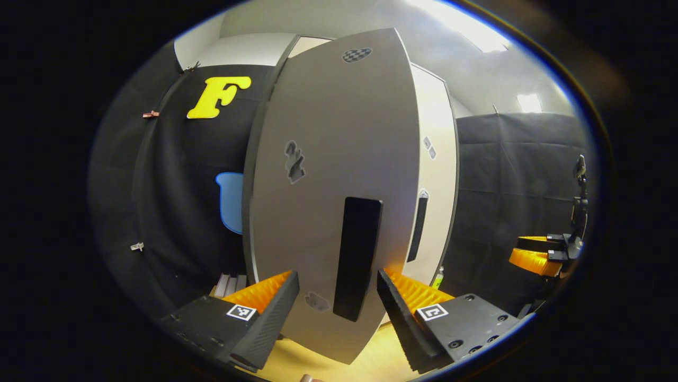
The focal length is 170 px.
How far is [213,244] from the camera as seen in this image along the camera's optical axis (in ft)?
2.002

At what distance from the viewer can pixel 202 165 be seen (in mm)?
566

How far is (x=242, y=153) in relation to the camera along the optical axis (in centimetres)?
65.4

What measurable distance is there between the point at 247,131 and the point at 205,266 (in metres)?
0.788

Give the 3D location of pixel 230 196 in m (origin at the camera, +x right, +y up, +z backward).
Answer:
(-0.481, -0.006, -0.644)

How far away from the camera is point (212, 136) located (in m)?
0.573

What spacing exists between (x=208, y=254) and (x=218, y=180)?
414 mm

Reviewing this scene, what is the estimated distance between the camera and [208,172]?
0.585 meters

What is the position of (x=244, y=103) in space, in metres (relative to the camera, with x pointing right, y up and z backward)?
(-0.461, 0.509, -0.621)

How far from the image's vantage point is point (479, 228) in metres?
0.836

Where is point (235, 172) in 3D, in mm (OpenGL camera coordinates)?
(-455, 117, -648)

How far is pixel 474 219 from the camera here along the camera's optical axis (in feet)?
2.888

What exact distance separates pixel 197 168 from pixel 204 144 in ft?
0.417

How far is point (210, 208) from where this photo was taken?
0.601 m

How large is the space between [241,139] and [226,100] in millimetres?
276

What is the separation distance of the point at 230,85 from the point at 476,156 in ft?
5.391

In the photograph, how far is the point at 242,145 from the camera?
2.132ft

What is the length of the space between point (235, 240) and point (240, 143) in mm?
505
